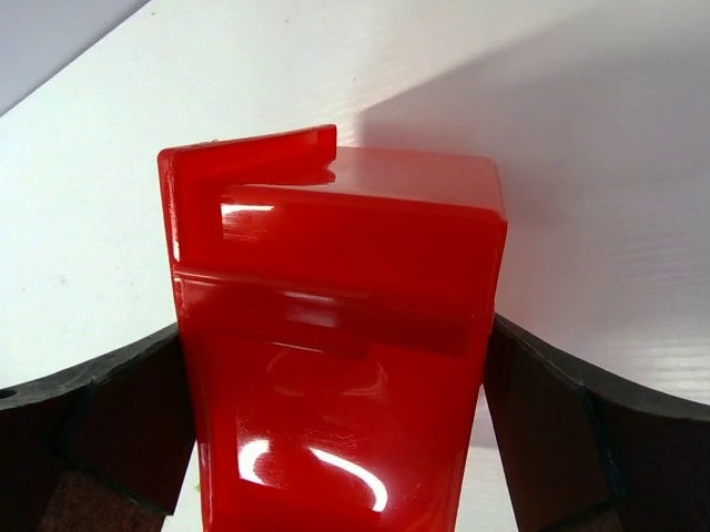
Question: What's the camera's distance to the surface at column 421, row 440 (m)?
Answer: 0.112

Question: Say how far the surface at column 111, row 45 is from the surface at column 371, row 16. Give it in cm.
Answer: 19.0

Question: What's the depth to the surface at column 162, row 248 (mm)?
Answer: 317

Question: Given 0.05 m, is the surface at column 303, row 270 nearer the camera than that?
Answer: No

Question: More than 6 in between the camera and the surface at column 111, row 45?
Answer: Yes

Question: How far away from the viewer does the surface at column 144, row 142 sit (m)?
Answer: 0.292

